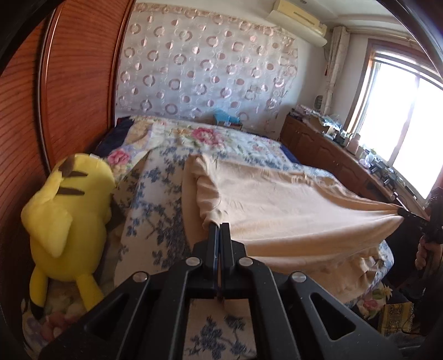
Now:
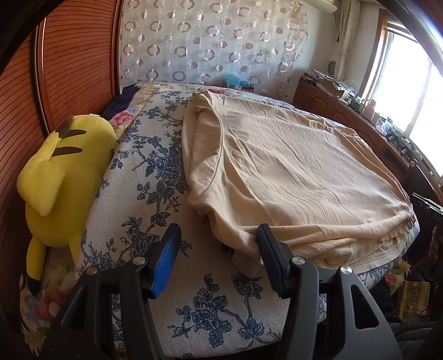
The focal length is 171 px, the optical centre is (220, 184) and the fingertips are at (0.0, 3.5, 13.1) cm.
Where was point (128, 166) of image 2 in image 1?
[140, 235]
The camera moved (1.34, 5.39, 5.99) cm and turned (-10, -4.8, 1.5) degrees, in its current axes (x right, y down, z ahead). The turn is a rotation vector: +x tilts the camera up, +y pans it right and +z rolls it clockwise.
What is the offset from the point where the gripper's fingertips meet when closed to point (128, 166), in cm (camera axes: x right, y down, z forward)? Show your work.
Same point in image 1: (140, 235)
Lens distortion: too large to triangulate
Depth: about 17.2 cm
Right of the camera: about -10.4 cm
Down from the camera: about -2.0 cm
From the fingertips = (right, down, depth) - fingertips = (-10.4, -2.0, 17.2) - (0.0, 3.5, 13.1) = (-10.4, -5.5, 4.1) cm
Is that point where the fingertips would close? no
